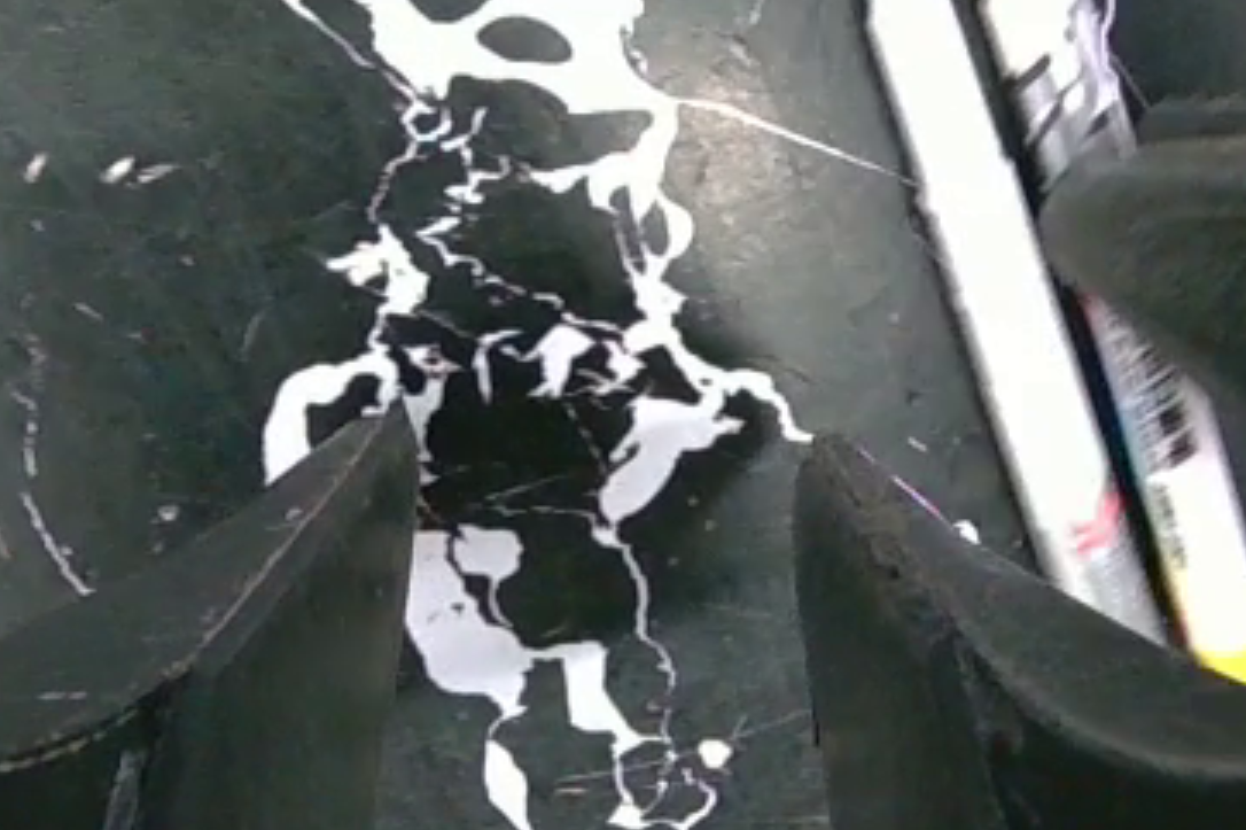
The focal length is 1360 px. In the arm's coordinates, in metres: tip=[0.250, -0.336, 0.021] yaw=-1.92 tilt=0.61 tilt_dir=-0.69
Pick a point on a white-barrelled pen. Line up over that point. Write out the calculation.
White-barrelled pen: at (924, 56)
Spot straight below the gripper: (584, 429)
Error right in the picture ≈ 0.036 m
Error up in the picture ≈ 0.042 m
Picture right, in the arm's axes = (cos(yaw), sin(yaw)) = (cos(-1.92), sin(-1.92)) = (-0.342, -0.940)
Picture up, in the arm's axes = (-sin(yaw), cos(yaw)) = (0.940, -0.342)
Move = error right × picture right + error up × picture up = 0.036 × (-0.342, -0.940) + 0.042 × (0.940, -0.342) = (0.027, -0.048) m
Goal = tip + move = (0.250, -0.336) + (0.027, -0.048) = (0.277, -0.384) m
Length of the move = √(0.027² + (-0.048)²) = 0.055 m
Lined up before the move (within 0.02 m)? 0.055 ≥ 0.02, so no
